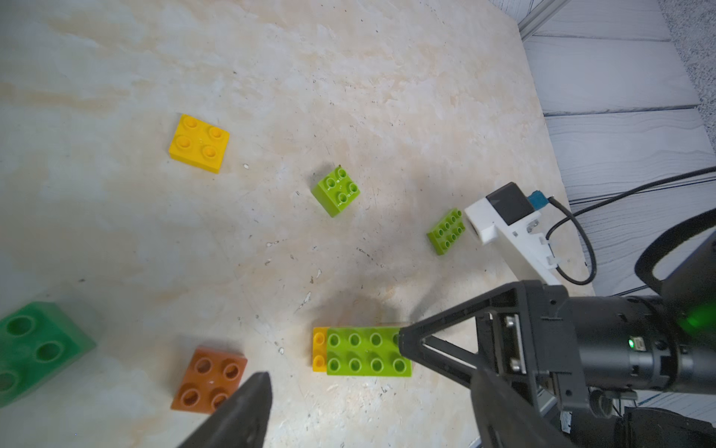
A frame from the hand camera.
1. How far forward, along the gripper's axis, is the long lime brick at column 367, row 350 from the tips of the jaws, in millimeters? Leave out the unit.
73
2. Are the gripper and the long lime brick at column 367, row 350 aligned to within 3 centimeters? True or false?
false
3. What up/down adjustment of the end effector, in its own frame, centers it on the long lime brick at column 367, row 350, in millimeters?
down: 72
